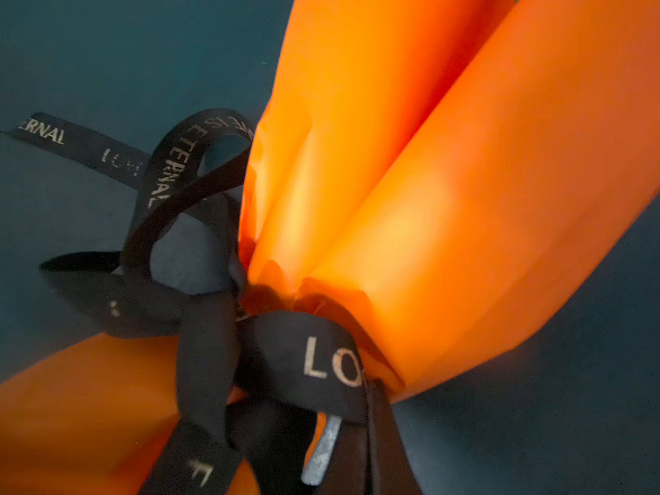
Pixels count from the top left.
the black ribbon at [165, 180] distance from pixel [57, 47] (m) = 0.196
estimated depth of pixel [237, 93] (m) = 0.209
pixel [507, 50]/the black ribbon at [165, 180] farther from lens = black ribbon at [165, 180]
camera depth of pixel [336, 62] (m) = 0.086
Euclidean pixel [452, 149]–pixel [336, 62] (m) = 0.045
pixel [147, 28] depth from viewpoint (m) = 0.242
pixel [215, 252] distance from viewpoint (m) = 0.186
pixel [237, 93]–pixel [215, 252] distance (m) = 0.112
